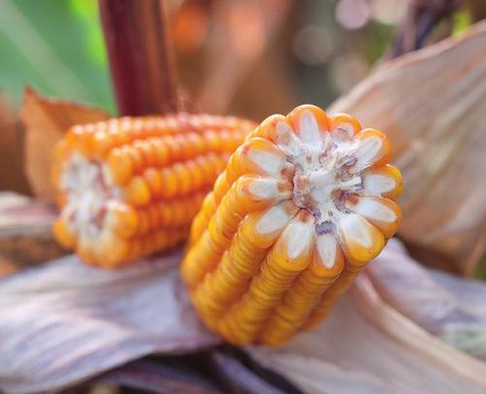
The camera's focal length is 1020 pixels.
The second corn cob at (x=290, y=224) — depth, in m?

0.293 m

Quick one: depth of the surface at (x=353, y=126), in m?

0.302 m

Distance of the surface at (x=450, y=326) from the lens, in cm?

37.1 cm

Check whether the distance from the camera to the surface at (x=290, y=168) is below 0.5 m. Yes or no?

yes

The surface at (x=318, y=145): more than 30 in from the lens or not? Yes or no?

no

